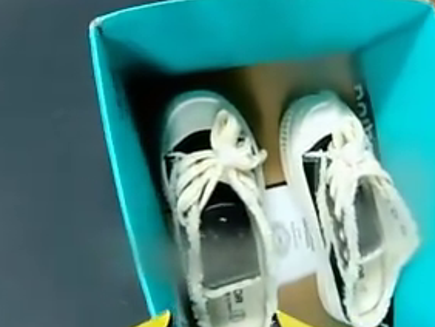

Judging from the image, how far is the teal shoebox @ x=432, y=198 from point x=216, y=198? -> Approx. 21.5 centimeters
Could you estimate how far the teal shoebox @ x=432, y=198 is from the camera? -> Approx. 27.3 centimeters
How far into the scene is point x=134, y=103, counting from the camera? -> Approx. 31.4 centimeters
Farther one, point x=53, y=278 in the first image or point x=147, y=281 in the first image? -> Point x=53, y=278 in the first image
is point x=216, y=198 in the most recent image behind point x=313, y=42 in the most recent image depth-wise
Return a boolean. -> False
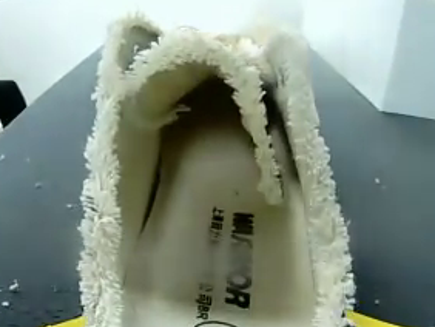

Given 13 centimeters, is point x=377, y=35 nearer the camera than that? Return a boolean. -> False
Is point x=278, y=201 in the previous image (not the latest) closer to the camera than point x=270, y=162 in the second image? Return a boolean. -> False
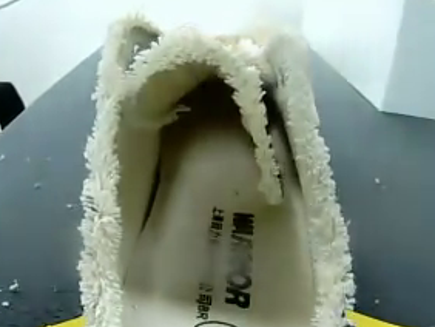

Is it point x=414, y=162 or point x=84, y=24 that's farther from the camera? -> Point x=84, y=24
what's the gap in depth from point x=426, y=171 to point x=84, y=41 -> Approx. 115.9 centimeters
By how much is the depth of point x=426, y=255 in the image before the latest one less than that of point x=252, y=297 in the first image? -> 15.0 centimeters
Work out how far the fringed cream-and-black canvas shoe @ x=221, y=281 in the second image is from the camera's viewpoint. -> Approx. 10.5 centimeters
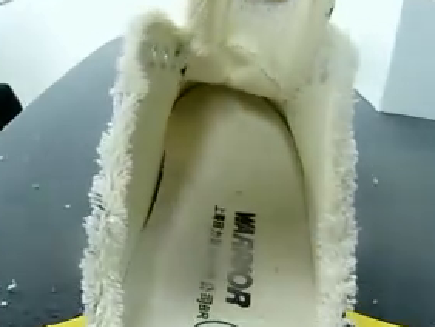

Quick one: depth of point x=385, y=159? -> Approx. 23.9 centimeters
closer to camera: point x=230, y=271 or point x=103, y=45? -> Point x=230, y=271
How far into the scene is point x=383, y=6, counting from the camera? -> Approx. 29.8 centimeters
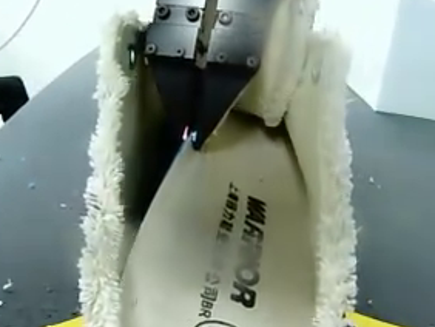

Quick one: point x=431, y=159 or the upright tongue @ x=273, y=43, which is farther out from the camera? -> Point x=431, y=159
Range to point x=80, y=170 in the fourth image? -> Approx. 20.7 centimeters
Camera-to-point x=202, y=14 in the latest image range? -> Approx. 12.1 centimeters
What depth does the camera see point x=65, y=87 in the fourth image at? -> Approx. 35.7 centimeters
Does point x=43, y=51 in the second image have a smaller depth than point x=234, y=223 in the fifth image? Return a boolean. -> False
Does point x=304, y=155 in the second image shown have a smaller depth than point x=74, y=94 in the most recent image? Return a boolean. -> True
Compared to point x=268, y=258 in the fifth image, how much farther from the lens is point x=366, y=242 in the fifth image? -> Approx. 5.8 centimeters
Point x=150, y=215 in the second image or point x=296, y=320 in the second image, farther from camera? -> Point x=150, y=215 in the second image
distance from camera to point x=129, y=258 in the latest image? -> Approx. 9.1 centimeters
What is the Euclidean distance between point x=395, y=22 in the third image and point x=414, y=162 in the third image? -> Approx. 15.4 centimeters
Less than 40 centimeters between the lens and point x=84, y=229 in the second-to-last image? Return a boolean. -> True
